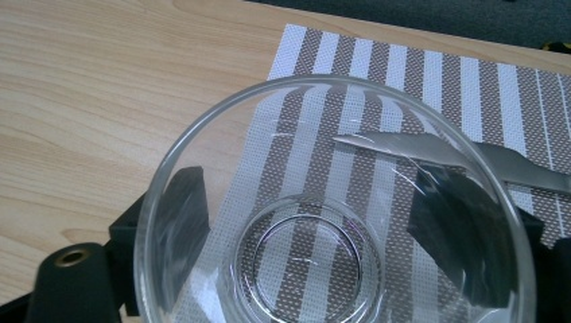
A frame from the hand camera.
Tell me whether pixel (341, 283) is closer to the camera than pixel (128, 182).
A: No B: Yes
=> B
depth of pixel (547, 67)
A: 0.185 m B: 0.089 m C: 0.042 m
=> A
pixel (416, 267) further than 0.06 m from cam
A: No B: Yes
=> B
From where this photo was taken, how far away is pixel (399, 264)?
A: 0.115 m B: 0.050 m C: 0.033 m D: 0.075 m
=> A
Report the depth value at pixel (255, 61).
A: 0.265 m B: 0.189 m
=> B
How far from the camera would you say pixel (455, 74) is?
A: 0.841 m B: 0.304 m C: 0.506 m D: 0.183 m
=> D
